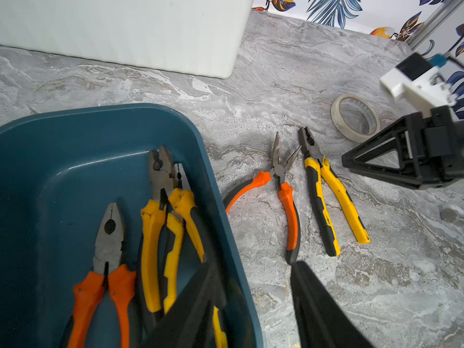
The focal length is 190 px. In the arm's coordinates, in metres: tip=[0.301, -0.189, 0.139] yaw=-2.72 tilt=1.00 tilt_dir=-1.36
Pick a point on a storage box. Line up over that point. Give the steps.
Storage box: at (39, 135)
Spot straight below the gripper: (216, 275)
Offset right in the picture ~ -0.165 m
Offset up in the picture ~ 0.098 m
Picture right, in the arm's axes = (cos(yaw), sin(yaw)) = (cos(-2.72), sin(-2.72)) = (-0.912, -0.409)
Picture up, in the arm's axes = (-sin(yaw), cos(yaw)) = (0.409, -0.912)
Move = offset right * picture right + offset up * picture up = -0.165 * (-0.912, -0.409) + 0.098 * (0.409, -0.912) = (0.191, -0.022) m
Target = tip + move = (0.301, -0.189) + (0.191, -0.022) = (0.492, -0.211) m
Length of the move = sqrt(0.191**2 + (-0.022)**2) = 0.192 m
Lined up before the move (within 0.02 m)? 0.192 >= 0.02, so no
